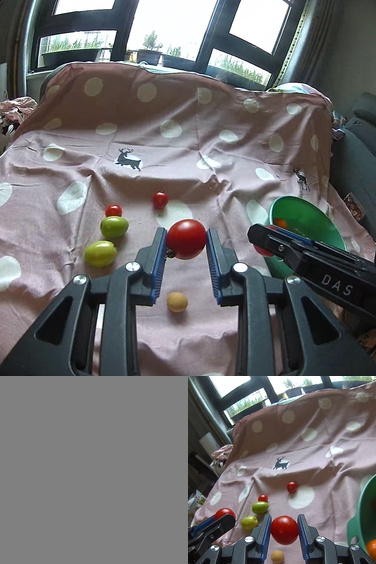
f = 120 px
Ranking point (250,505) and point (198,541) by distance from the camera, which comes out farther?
point (250,505)
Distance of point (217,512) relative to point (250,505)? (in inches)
about 7.5 inches
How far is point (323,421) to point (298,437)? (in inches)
about 5.5 inches
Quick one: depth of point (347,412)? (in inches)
about 16.4 inches
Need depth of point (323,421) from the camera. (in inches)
about 18.0 inches
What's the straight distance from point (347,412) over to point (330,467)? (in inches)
about 13.3 inches
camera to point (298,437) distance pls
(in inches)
about 19.2 inches
